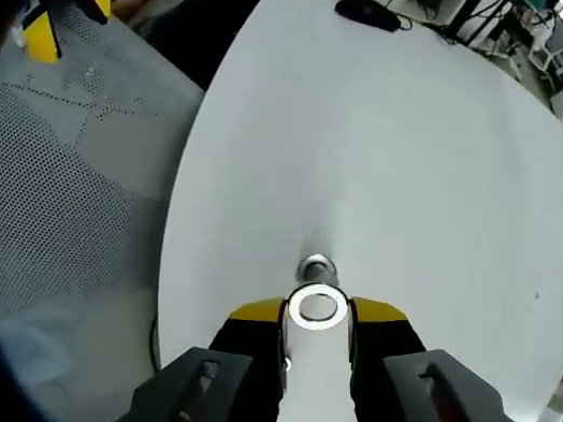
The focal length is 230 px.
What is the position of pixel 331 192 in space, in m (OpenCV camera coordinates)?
(0.050, -0.018, 0.224)

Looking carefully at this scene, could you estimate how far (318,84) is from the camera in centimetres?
24.4

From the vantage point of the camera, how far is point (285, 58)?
25.2cm

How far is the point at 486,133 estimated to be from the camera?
0.748 ft

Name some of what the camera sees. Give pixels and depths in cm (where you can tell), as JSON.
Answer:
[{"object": "threaded stud", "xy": [318, 262], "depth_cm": 21.3}, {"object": "black mouse", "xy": [367, 12], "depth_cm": 23.9}, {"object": "flat metal washer", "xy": [294, 308], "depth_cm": 12.6}, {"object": "grey mesh chair", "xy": [57, 177]}, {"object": "white table", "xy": [379, 136], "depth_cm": 23.1}]

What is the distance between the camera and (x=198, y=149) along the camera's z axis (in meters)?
0.238

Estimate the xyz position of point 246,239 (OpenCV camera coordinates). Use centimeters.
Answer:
(-3.5, 2.9, 22.2)

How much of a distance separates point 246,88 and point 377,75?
0.173 metres

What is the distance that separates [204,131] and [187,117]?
0.137 feet

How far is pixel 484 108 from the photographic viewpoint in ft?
0.768

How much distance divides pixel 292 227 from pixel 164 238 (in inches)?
5.53

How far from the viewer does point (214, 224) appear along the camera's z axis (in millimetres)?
225

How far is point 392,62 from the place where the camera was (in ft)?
0.810

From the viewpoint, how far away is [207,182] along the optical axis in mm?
232

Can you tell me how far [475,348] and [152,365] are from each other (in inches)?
17.47

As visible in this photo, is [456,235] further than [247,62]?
No

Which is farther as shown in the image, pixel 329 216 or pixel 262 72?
pixel 262 72
